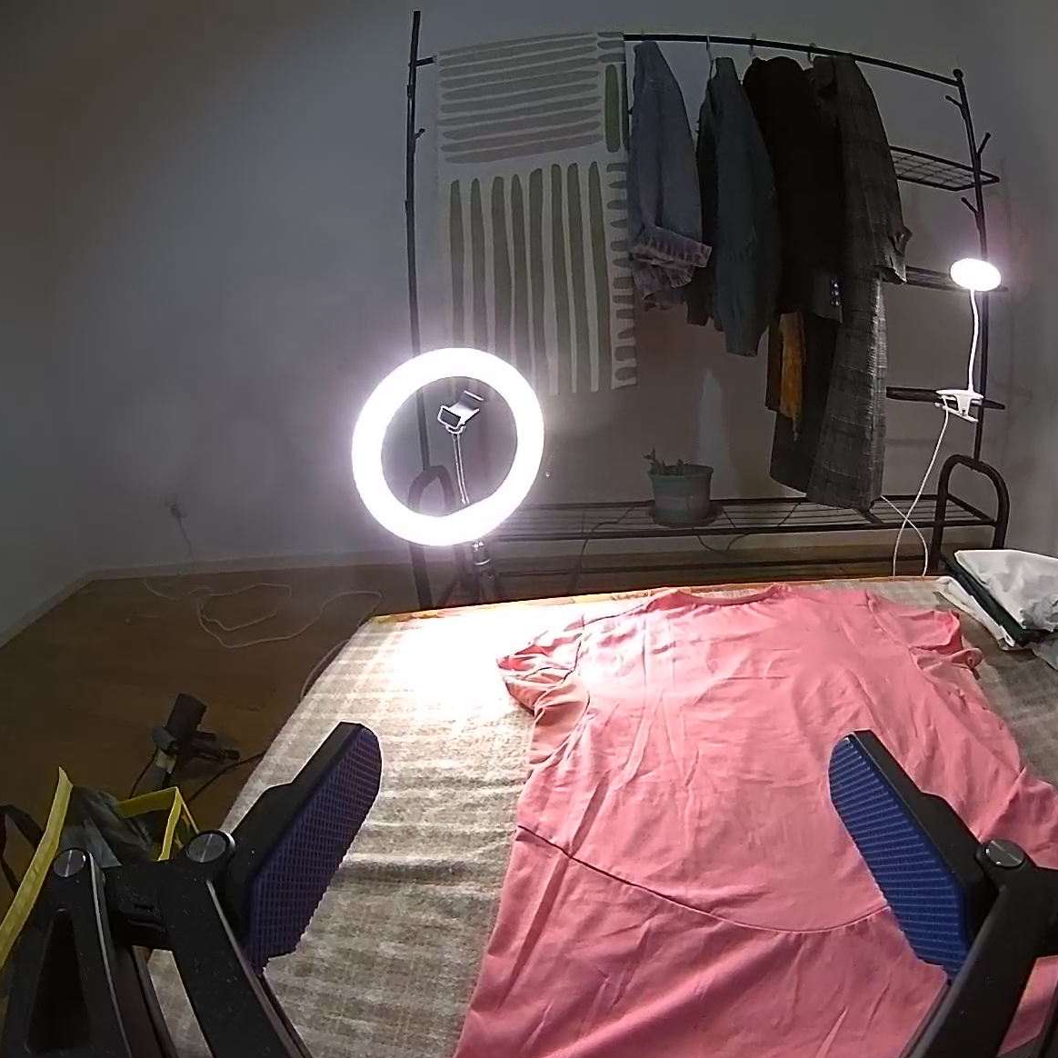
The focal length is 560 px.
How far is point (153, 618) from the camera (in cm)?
141.4
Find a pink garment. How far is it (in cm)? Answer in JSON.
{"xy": [700, 966], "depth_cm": 26.5}
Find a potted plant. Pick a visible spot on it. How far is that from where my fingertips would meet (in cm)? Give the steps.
Where the fingertips would meet: pixel (599, 719), depth ≈ 13.1 cm
Potted plant: pixel (680, 485), depth ≈ 123.2 cm
Forward = object depth - fingertip depth = 123.2 - 13.1 = 110.1 cm
Right of the fingertips ≈ 17.8 cm
Down from the fingertips ≈ -23.1 cm
Total distance = √(forward² + right² + down²) = √(110.1² + 17.8² + (-23.1)²) = 113.9 cm
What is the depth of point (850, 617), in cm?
63.6
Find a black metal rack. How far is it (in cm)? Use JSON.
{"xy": [584, 523], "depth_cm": 131.0}
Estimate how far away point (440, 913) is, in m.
0.319
